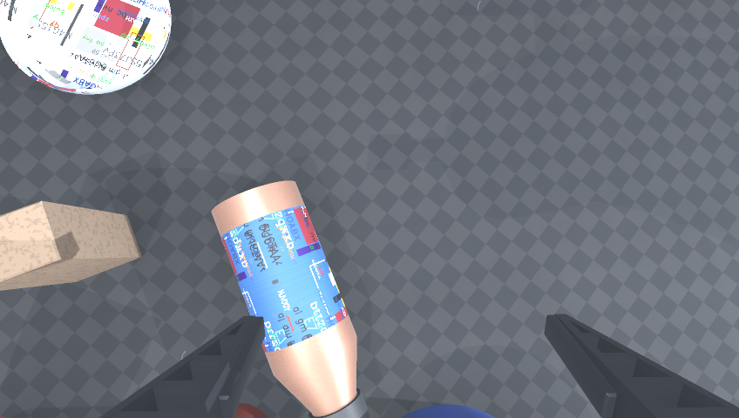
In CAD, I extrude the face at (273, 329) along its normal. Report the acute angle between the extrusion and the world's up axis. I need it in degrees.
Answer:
30
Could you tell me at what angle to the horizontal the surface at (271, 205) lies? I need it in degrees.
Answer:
24
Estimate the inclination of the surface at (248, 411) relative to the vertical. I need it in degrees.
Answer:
0
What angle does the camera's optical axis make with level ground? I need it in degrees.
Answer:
83
